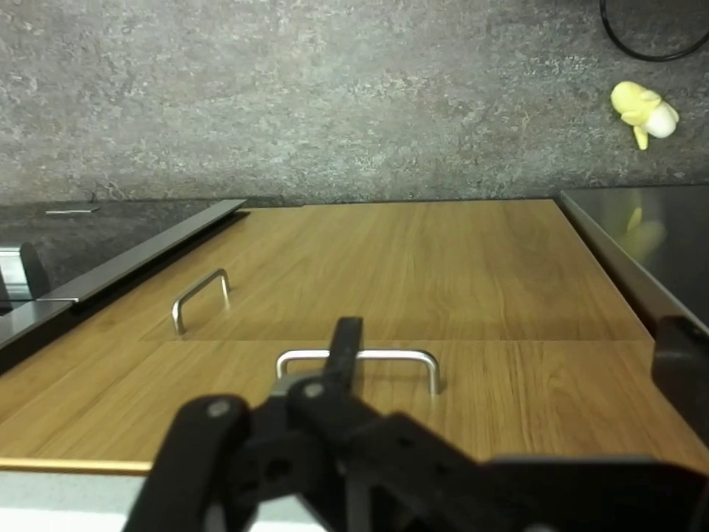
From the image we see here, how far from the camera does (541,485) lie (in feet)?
0.284

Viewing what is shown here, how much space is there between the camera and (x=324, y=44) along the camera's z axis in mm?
987

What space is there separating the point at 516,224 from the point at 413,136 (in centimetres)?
32.4

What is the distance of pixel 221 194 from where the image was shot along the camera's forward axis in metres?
1.118

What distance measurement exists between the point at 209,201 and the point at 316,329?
0.624m

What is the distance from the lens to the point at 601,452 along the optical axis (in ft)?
0.900

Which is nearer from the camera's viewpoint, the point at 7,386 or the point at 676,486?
the point at 676,486

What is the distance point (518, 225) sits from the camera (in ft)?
2.489

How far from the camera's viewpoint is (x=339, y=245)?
2.406ft

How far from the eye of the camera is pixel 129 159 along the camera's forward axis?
3.715ft

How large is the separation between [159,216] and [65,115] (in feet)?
1.213

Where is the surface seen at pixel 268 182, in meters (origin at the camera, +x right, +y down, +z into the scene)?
(-0.168, -0.164, 1.091)

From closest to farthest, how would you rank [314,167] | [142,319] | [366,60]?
[142,319] < [366,60] < [314,167]

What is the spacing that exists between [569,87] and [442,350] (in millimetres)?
721

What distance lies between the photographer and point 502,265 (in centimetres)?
60.6

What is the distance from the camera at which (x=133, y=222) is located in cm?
93.2

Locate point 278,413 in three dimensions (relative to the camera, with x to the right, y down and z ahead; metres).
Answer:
(-0.016, 0.031, 0.117)

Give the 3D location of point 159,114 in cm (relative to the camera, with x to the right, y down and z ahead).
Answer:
(-37.5, -29.5, 109.1)

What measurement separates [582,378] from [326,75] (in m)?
0.811

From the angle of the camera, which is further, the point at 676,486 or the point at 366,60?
the point at 366,60

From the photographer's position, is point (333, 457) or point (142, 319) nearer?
point (333, 457)

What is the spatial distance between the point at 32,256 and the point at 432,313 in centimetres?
46.0

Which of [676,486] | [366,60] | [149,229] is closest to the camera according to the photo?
[676,486]
